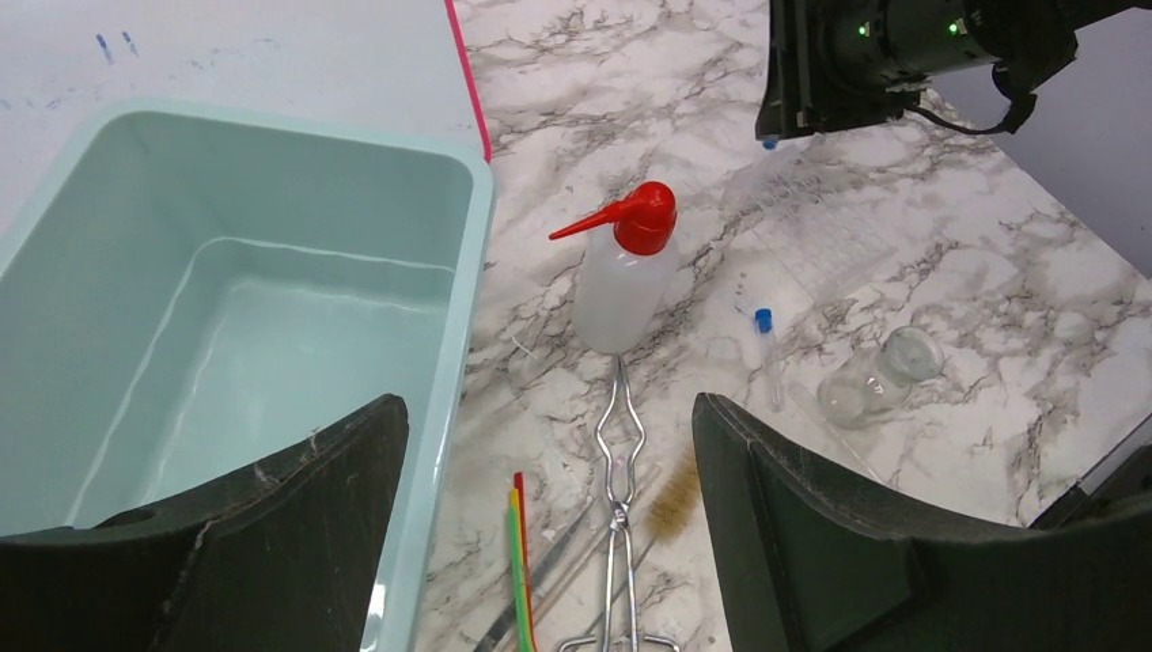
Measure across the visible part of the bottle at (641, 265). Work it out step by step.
Real span ≈ 6.9 cm
Endpoints: (577, 283), (678, 255)
Span in the image = sqrt((678 - 577)^2 + (283 - 255)^2) = 105 px
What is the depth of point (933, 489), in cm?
42.8
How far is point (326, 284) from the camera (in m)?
0.422
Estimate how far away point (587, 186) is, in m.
0.516
